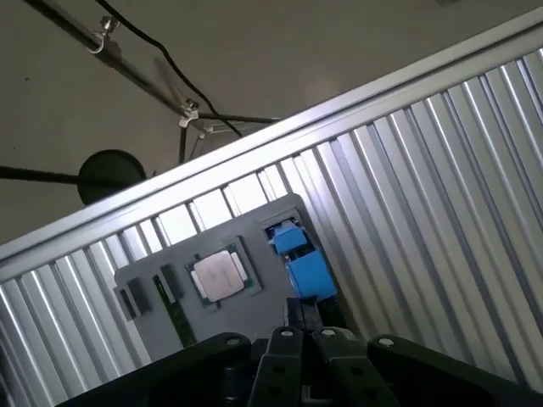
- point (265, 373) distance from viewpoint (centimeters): 8
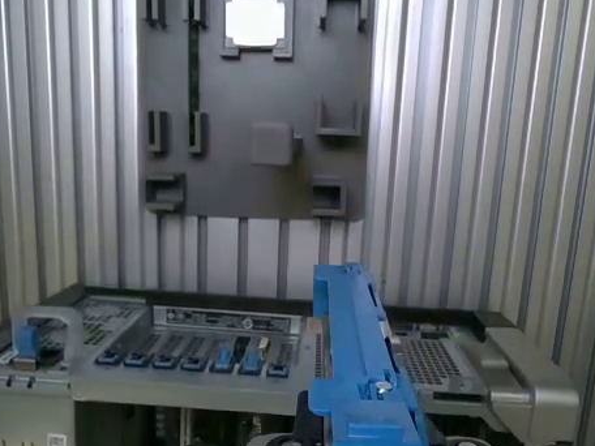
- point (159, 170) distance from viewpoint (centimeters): 48
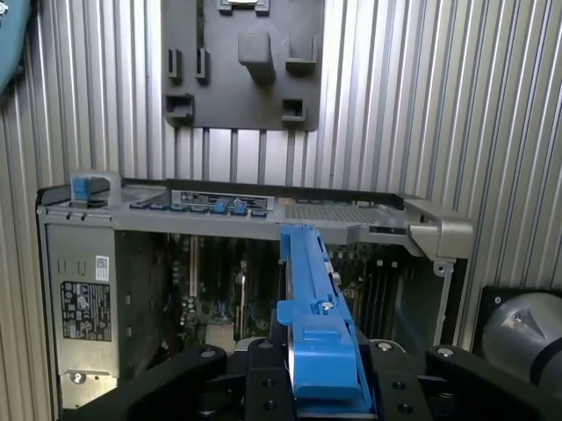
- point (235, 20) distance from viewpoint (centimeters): 44
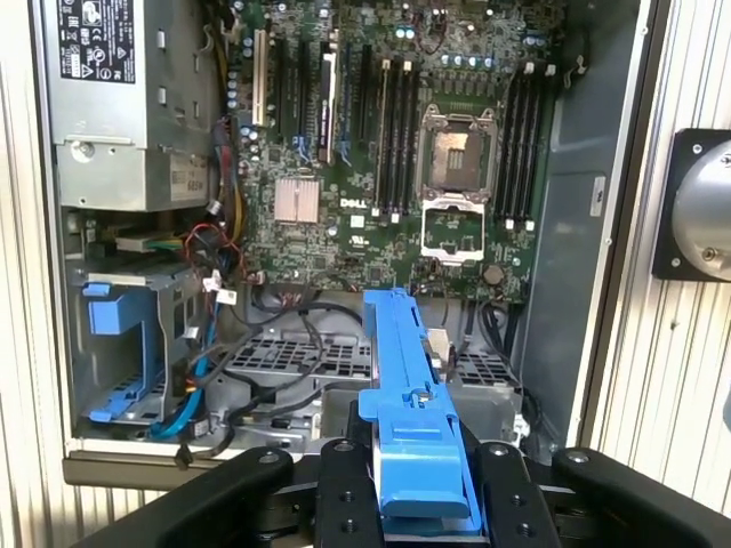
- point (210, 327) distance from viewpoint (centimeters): 43
